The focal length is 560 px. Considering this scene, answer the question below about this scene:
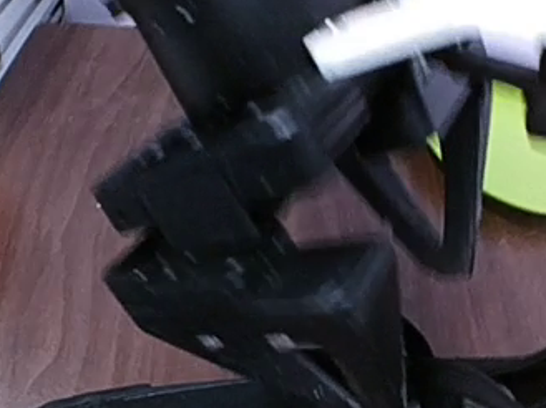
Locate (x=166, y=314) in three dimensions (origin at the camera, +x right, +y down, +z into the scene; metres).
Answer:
(-0.024, 0.025, 0.126)

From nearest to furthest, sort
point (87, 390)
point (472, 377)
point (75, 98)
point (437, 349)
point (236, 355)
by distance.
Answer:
point (236, 355), point (472, 377), point (87, 390), point (437, 349), point (75, 98)

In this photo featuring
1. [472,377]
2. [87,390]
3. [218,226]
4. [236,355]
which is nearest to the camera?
[218,226]

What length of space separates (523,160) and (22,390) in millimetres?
362

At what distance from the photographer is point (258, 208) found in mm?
109

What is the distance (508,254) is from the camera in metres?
0.329

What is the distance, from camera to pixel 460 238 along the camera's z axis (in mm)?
190

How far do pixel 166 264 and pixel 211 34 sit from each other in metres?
0.052

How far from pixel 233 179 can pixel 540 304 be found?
267 millimetres

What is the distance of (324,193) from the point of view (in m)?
0.342

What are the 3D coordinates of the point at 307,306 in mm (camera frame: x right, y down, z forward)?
(6, 19, 102)

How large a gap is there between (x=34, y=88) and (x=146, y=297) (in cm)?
30.8

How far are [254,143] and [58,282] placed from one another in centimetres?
20.6

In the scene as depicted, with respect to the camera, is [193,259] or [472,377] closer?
[193,259]

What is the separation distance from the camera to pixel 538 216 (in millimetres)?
360

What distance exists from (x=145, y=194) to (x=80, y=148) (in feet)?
0.793

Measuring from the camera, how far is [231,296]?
113 millimetres

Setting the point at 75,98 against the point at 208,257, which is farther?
the point at 75,98

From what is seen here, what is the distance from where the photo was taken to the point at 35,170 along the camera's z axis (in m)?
0.323

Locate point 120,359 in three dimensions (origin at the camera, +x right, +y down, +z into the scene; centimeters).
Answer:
(-7.1, 7.0, 24.7)

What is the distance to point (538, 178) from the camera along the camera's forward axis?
14.94 inches

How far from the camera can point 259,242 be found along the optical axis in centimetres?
11.5

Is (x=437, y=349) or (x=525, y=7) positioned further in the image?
(x=437, y=349)
